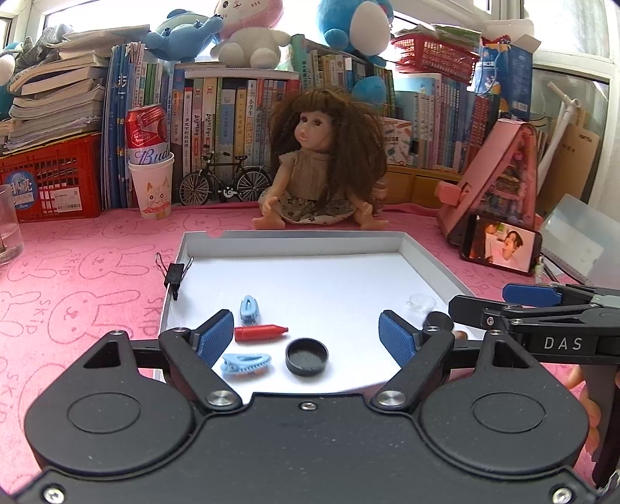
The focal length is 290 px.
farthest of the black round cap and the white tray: the white tray
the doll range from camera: 45.2 cm
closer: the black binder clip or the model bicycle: the black binder clip
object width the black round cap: 3.4 cm
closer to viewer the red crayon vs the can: the red crayon
